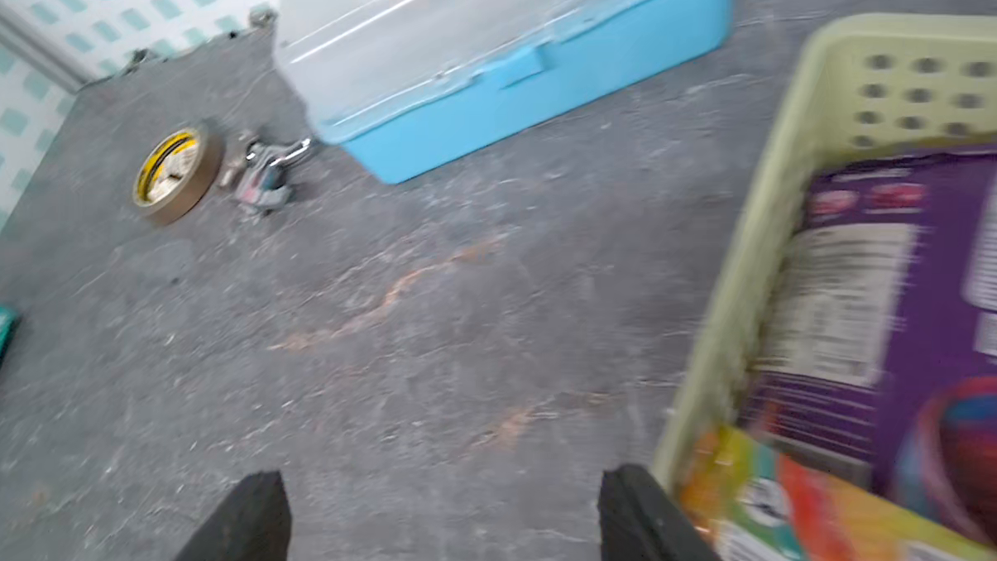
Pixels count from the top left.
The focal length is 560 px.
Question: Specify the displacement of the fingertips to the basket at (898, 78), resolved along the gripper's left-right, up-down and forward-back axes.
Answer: Right 7.1 in / up 1.2 in / forward 6.1 in

